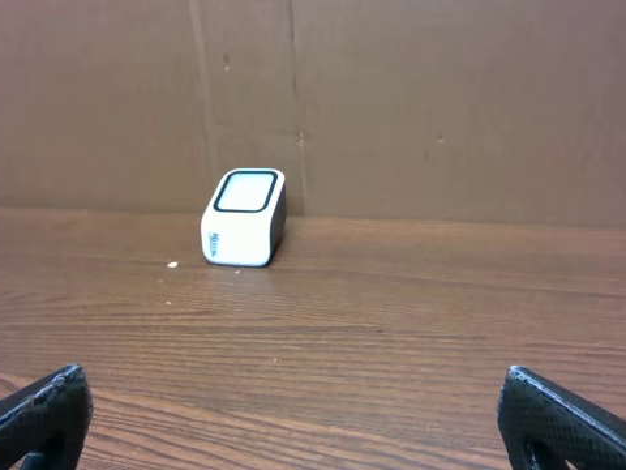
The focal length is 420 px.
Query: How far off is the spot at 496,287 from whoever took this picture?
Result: Its depth is about 0.462 m.
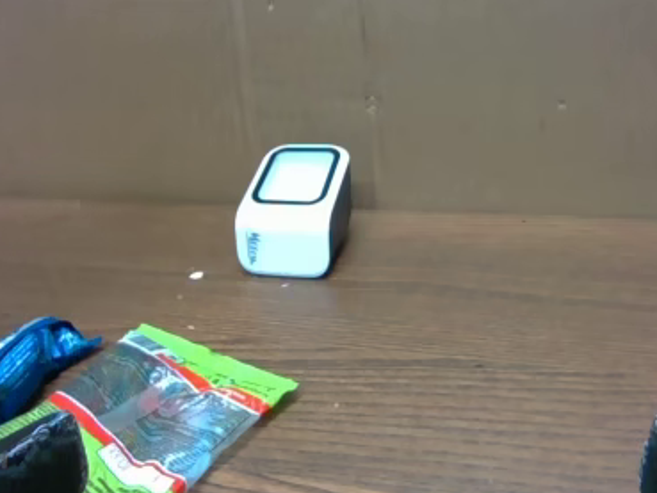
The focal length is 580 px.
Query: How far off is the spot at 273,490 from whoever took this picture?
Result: Its depth is about 0.323 m.
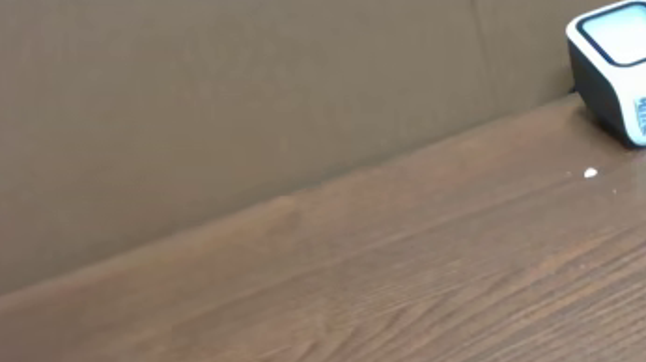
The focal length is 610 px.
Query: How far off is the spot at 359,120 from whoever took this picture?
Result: Its depth is about 0.634 m.
